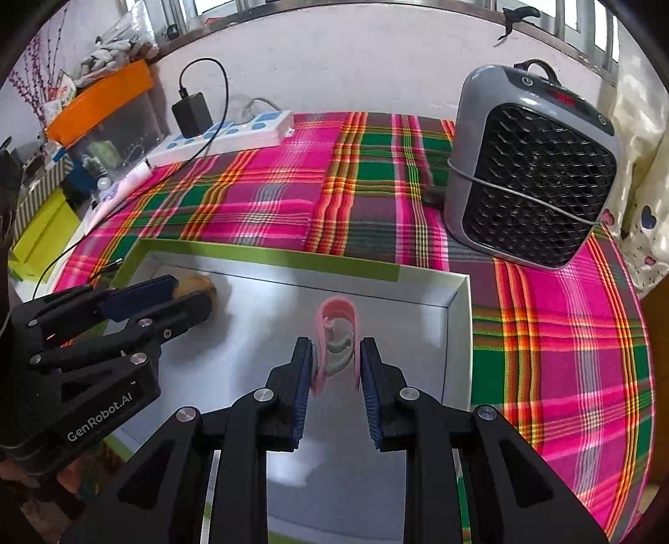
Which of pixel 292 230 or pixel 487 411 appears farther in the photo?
pixel 292 230

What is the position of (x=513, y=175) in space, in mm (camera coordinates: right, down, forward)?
(100, -58, 108)

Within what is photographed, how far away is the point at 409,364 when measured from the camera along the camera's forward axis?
0.133 metres

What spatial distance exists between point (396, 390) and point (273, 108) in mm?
437

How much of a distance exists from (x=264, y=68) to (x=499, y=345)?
1.685ft

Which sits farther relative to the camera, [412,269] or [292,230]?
[292,230]

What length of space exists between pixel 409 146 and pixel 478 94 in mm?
184

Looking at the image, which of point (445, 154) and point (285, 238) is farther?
point (445, 154)

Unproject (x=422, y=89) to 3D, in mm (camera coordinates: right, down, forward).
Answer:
(148, -318, 323)

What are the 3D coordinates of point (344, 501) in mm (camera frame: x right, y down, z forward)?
(6, 112, 95)

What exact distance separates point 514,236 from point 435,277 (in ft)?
0.235

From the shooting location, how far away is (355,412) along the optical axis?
0.401 ft

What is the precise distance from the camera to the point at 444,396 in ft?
0.385

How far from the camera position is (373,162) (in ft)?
0.814

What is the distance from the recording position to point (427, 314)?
14.7cm

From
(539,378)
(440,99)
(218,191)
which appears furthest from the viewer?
(440,99)

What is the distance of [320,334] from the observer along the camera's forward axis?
0.117 meters

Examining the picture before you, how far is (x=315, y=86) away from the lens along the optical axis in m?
0.354

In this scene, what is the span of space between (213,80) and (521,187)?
1.751 ft

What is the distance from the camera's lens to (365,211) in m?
0.202

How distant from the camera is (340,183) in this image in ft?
0.749

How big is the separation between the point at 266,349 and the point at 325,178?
0.557ft

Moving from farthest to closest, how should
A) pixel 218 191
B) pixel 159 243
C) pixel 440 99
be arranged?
pixel 440 99
pixel 218 191
pixel 159 243
